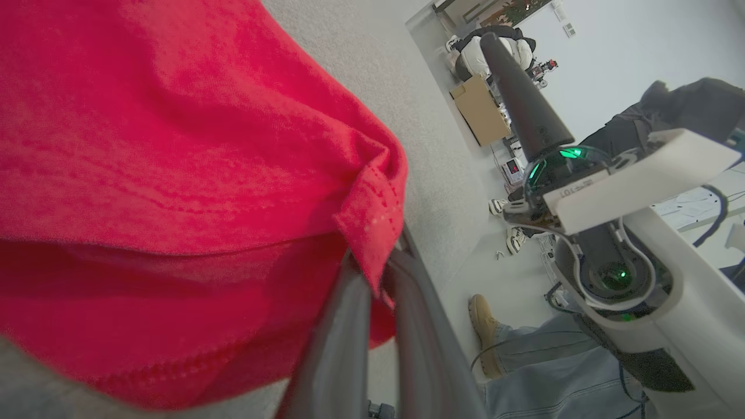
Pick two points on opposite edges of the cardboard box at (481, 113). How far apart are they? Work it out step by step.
Physical size ≈ 61.3 cm
Edges: (464, 82), (496, 141)
Size in the image = √((496 - 464)² + (141 - 82)²) = 67 px
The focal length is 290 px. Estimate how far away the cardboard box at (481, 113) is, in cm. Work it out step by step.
Depth = focal length · physical size / size in the image = 290 · 61.3 / 67 = 265.3 cm
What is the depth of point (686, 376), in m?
0.146
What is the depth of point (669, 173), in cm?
12.0
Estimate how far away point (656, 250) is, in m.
0.147
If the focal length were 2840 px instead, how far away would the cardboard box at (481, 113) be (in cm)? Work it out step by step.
Depth = focal length · physical size / size in the image = 2840 · 61.3 / 67 = 2598.4 cm
